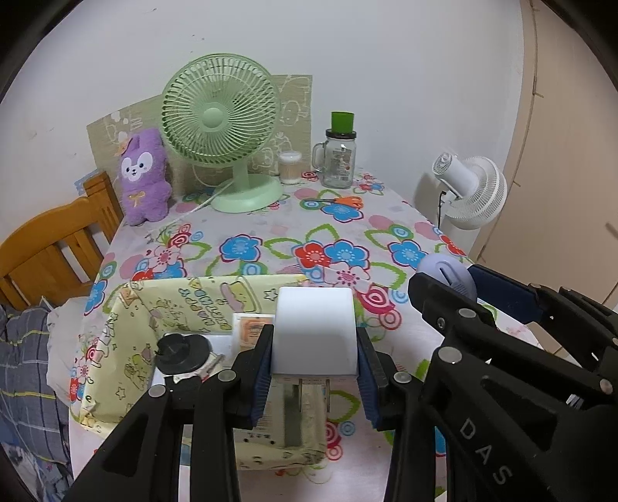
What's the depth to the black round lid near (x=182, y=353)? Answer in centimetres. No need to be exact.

22 centimetres.

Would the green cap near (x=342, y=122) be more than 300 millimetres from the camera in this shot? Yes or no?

Yes.

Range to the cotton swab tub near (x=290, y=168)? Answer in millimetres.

541 millimetres.

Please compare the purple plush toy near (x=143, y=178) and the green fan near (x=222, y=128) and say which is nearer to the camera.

The green fan.

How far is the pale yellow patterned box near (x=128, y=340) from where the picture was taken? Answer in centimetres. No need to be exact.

18 centimetres.

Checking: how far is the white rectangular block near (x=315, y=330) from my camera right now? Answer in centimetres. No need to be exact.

10 centimetres.

